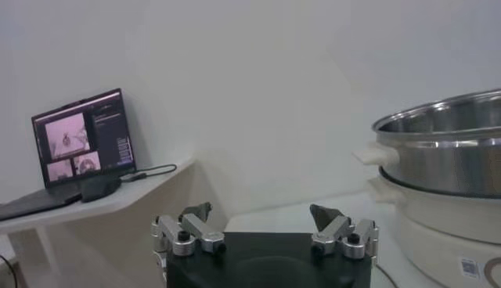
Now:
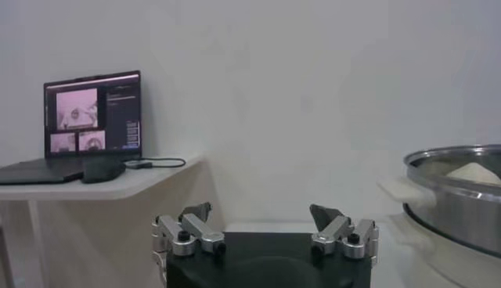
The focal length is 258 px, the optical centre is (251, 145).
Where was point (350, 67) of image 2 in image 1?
[317, 48]
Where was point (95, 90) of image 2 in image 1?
[81, 114]
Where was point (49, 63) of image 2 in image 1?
[32, 97]
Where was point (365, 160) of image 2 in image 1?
[348, 133]
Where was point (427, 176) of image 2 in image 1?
[391, 137]
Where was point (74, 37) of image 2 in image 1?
[51, 67]
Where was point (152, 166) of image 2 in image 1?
[146, 176]
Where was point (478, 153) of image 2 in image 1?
[439, 107]
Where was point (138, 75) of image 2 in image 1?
[120, 92]
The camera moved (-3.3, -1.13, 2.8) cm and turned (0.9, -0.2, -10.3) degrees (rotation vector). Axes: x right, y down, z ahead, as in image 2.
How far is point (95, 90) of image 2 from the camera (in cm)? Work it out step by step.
In image 1: (81, 114)
Lens distortion: small
Corrected for the turn = (81, 114) rotated by (-0.9, 0.2, 10.3) degrees = (91, 89)
Shift in x = 91 − 95 = -4 px, too small to triangulate
Depth by eye ≈ 77.3 cm
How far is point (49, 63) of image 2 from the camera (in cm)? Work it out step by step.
In image 1: (32, 97)
Lens distortion: small
Corrected for the turn = (32, 97) rotated by (-0.9, 0.2, 10.3) degrees = (46, 63)
Shift in x = 46 − 49 = -3 px, too small to triangulate
Depth by eye ≈ 84.3 cm
